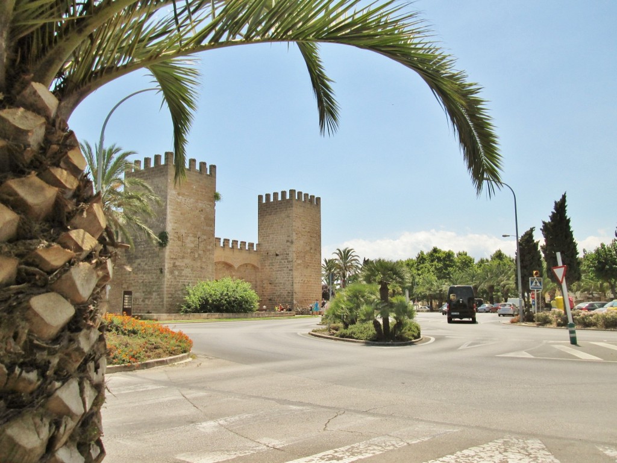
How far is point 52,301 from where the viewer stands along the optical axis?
234cm

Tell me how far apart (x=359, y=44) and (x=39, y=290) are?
260 cm

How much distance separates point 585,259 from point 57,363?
55704 mm

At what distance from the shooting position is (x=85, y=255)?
2.58 meters

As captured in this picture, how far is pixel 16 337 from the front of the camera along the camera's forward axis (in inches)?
87.2

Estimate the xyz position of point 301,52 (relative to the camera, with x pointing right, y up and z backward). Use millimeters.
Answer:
(-66, 1710, -4930)

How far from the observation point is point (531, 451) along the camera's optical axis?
4.67m

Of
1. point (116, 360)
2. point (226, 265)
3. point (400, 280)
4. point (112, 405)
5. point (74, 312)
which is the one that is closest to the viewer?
point (74, 312)

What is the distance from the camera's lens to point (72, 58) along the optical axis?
3285 mm

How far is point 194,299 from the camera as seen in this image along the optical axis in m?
34.3

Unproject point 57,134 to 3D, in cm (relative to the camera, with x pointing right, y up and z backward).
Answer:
(-129, 50, -267)

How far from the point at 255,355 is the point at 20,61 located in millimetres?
10682

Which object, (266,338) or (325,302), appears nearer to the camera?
(266,338)

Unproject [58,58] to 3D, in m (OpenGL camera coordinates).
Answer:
(-1.38, 0.96, -2.86)

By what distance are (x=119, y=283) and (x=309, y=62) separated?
35.1 metres

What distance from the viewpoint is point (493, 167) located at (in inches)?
190

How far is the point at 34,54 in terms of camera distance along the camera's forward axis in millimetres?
2838

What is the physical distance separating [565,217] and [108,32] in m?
39.7

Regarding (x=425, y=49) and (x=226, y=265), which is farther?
(x=226, y=265)

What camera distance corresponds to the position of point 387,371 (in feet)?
33.4

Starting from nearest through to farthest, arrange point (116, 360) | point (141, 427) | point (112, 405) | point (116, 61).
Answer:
1. point (116, 61)
2. point (141, 427)
3. point (112, 405)
4. point (116, 360)

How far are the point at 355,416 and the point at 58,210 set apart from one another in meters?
4.69

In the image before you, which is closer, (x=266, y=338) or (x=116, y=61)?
(x=116, y=61)
